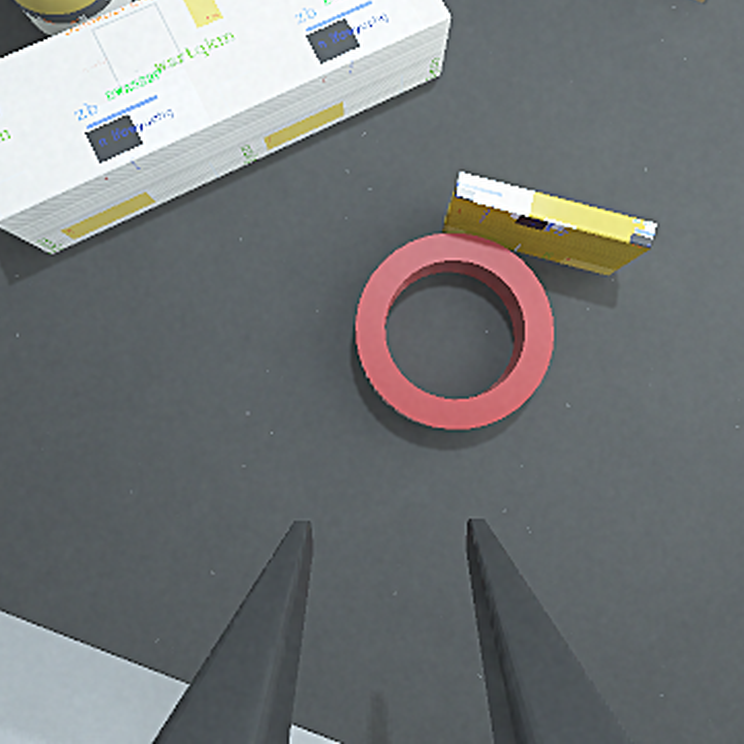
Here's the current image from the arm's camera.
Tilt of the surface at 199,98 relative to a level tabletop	0°
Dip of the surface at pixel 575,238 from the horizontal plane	89°
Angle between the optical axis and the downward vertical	5°
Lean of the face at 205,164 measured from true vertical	0°
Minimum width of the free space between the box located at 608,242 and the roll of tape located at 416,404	0.6 centimeters
